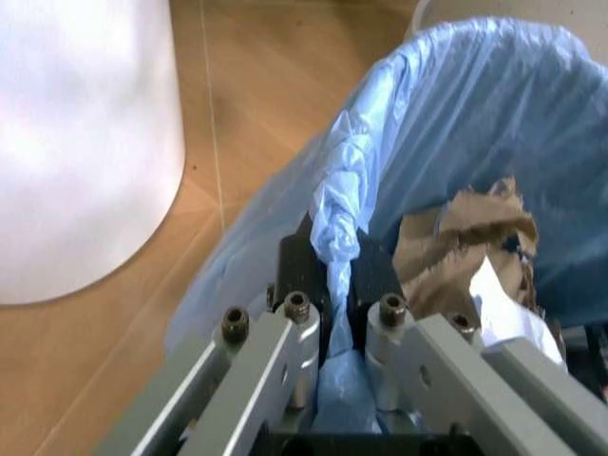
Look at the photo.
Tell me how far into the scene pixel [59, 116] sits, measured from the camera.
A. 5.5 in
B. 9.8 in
B
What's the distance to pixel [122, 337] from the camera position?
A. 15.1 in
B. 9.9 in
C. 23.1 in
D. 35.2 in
A
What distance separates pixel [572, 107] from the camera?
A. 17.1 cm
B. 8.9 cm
A
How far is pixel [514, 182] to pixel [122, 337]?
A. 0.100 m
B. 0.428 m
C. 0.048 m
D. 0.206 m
B
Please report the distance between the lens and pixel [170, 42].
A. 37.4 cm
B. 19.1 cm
A
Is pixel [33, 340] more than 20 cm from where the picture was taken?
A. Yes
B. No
A
